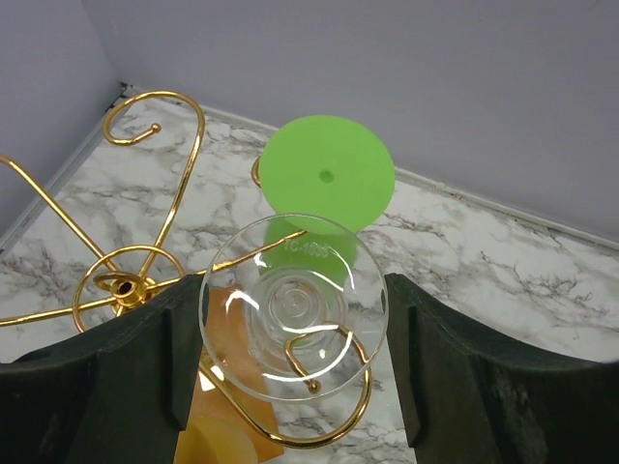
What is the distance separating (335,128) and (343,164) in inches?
1.09

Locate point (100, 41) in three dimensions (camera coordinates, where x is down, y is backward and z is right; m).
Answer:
(-0.330, -0.642, -0.363)

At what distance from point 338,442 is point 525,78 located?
491 mm

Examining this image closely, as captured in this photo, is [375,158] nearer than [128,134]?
Yes

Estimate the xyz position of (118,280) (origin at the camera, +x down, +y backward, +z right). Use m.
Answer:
(0.023, -0.186, -0.095)

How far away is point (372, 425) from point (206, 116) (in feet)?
1.832

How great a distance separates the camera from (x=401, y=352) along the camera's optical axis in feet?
0.409

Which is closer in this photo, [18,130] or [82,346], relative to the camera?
[82,346]

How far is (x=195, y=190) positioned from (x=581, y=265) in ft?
2.032

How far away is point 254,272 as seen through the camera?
0.144 m

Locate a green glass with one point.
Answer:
[328, 174]

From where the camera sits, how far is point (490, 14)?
16.00 inches

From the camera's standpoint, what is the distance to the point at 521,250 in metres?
0.595

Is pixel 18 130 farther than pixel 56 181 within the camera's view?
No

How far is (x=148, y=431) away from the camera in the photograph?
94 mm

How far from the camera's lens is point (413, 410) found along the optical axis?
0.111 m

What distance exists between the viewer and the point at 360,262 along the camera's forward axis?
0.144 meters

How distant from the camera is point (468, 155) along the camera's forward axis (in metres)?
0.583
